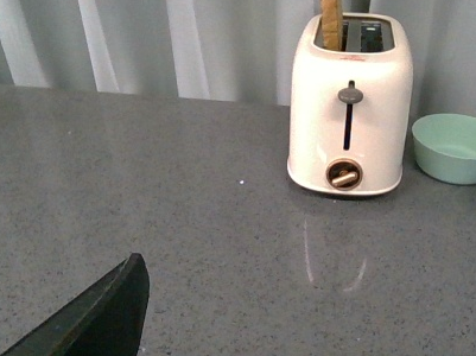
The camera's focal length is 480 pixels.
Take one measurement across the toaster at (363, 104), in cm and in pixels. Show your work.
Real size: about 12.2 cm
Edges: (291, 101), (408, 107)
Size in pixels = sqrt((408 - 291)^2 + (107 - 101)^2) = 117 px
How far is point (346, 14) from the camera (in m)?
0.640
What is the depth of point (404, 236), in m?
0.493
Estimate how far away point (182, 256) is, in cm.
46.5
